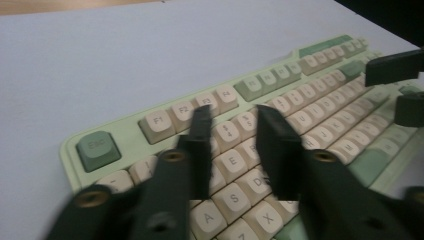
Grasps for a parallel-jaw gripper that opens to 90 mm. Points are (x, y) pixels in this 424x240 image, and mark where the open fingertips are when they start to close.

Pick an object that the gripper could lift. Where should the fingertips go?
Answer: [[58, 165], [133, 141]]

